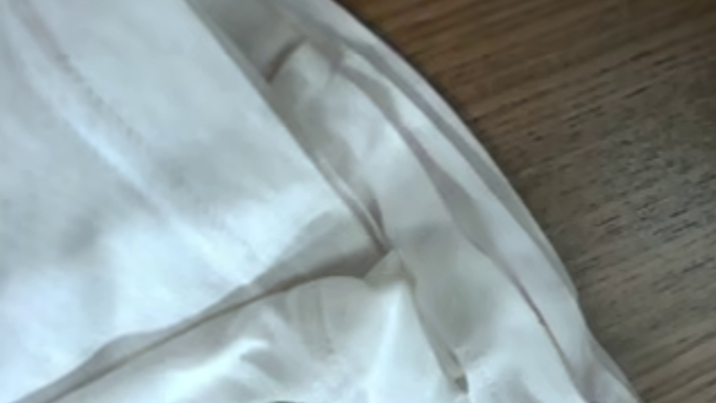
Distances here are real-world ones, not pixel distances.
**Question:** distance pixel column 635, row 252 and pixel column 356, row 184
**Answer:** Roughly 7.1 centimetres.

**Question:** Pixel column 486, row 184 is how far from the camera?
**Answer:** Roughly 15.8 centimetres.

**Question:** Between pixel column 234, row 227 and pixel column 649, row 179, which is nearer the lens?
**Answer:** Pixel column 234, row 227.

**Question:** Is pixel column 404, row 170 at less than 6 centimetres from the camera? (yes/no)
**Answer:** No.

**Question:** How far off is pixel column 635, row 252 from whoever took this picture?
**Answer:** Roughly 17.1 centimetres.

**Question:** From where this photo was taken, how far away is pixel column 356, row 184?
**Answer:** Roughly 15.3 centimetres.

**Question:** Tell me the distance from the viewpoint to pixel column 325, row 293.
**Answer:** Roughly 15.0 centimetres.

